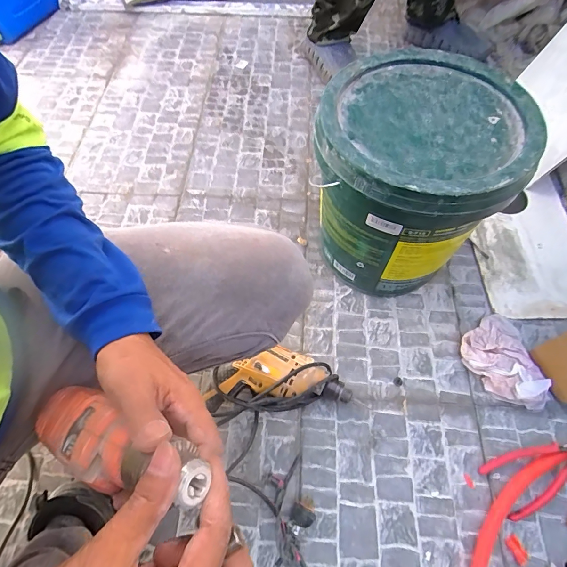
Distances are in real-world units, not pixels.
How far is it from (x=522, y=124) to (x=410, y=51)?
204 millimetres

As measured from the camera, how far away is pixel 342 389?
23.70 inches

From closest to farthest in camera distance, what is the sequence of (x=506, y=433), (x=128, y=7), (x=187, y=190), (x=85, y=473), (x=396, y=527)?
1. (x=85, y=473)
2. (x=396, y=527)
3. (x=506, y=433)
4. (x=187, y=190)
5. (x=128, y=7)

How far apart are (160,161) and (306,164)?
0.376m

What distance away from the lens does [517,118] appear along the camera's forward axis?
50.9 centimetres

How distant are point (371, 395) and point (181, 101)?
0.945 m

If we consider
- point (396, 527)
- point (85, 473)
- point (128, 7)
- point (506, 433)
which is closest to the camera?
point (85, 473)

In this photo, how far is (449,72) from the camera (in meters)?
0.565

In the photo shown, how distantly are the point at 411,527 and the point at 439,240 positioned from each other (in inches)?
17.10

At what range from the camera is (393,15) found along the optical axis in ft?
4.000

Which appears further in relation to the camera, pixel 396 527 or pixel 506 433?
pixel 506 433

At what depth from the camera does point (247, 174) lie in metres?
0.916

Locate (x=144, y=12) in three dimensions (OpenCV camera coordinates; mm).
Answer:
(-482, -941, 1259)

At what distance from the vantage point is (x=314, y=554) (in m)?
0.535

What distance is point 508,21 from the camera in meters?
1.126

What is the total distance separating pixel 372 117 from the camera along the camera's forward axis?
503mm

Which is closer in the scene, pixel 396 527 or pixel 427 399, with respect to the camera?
pixel 396 527

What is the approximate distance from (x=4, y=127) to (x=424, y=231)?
18.77 inches

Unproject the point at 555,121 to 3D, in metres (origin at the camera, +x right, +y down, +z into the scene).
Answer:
(0.604, -0.360, 0.804)

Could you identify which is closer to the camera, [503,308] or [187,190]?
[503,308]

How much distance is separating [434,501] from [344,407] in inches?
7.48

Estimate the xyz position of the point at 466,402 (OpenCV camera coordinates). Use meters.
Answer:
(0.321, 0.208, 0.633)

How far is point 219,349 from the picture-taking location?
1.279 feet
